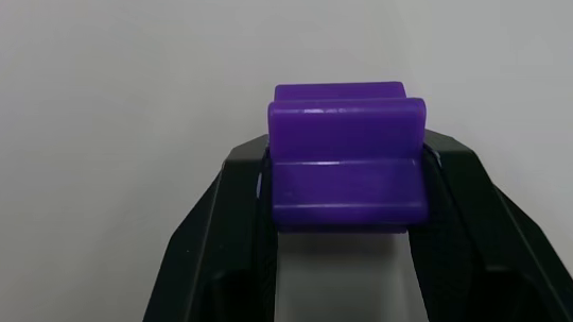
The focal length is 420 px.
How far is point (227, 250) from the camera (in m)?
0.060
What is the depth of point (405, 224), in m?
0.075
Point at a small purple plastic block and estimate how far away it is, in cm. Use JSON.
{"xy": [346, 141], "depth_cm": 8.0}
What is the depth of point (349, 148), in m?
0.080
